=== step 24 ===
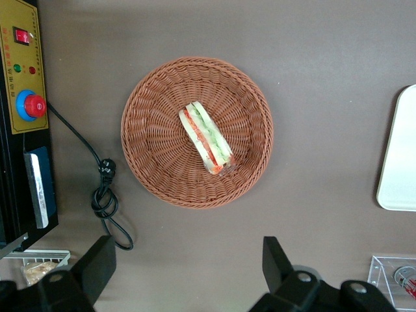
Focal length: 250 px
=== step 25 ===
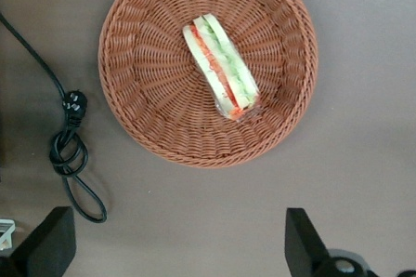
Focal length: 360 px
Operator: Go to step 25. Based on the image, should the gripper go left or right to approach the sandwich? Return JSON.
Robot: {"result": "right"}
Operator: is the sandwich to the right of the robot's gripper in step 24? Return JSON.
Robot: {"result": true}
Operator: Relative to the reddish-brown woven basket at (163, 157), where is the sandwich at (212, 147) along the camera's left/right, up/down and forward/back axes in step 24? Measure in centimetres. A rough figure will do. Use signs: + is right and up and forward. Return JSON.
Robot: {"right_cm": 11, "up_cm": 2, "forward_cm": -11}
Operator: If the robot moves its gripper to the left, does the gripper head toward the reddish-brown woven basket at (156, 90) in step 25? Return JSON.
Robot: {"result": true}
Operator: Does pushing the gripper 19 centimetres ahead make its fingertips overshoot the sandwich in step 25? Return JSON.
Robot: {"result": false}
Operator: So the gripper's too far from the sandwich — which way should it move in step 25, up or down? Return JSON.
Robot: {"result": "up"}
